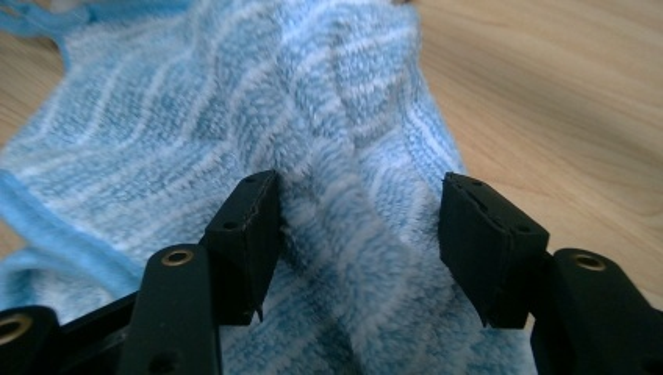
Operator: Estimate the distance that separates pixel x=427, y=211 and the cloth at x=274, y=102. Use a full sentence.
Robot: The direct distance between pixel x=427, y=211 and the cloth at x=274, y=102 works out to 5.8 cm.
Operator: Pixel x=638, y=191 is how far from pixel x=96, y=150? Use a full sentence.
Robot: Measured point to point, pixel x=96, y=150 and pixel x=638, y=191 are 21.1 cm apart.
Operator: Camera distance of the cloth at x=274, y=102? Use a full sentence.
Robot: Measured from the camera, the cloth at x=274, y=102 is 10.8 cm away.
Operator: Identify the one closer to the camera: pixel x=96, y=150 or pixel x=638, y=191. Use a full sentence.
Robot: Of pixel x=96, y=150 and pixel x=638, y=191, the camera is closer to pixel x=96, y=150.
Operator: Could you estimate how far pixel x=100, y=97 is from the camera? Use a full sentence.
Robot: Along the camera's viewing axis, pixel x=100, y=97 is 13.2 cm out.
Operator: how far pixel x=462, y=183 from pixel x=296, y=275
Use a full sentence.
Robot: A straight line from pixel x=462, y=183 to pixel x=296, y=275 would be 5.2 cm long.
Operator: camera to pixel x=296, y=275 distance pls
Use a full sentence.
Robot: From the lens, pixel x=296, y=275 is about 9.5 cm away.
Operator: What's the distance to pixel x=85, y=186 from the camera position? Use a full sentence.
Robot: Pixel x=85, y=186 has a depth from the camera of 10.5 cm.
